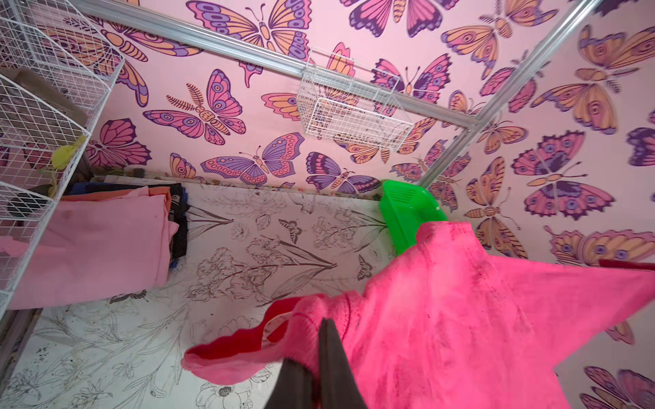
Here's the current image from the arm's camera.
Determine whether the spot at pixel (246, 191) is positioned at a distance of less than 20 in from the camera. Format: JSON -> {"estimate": false}
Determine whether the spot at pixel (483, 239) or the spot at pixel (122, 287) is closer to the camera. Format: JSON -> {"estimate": "spot at pixel (122, 287)"}
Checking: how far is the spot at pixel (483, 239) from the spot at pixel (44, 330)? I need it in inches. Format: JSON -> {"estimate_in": 44.7}
